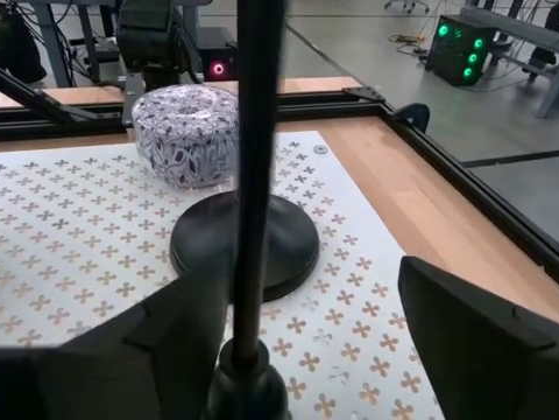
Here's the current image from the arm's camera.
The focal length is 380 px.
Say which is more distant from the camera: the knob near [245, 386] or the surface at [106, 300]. It would be the surface at [106, 300].
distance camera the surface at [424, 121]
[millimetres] About 630 mm from the camera.
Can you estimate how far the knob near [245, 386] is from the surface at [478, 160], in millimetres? That's roughly 2448 mm.
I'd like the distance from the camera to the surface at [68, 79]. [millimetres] I'd say 1657 mm.
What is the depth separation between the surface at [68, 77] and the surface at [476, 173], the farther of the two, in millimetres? 449 mm more distance.
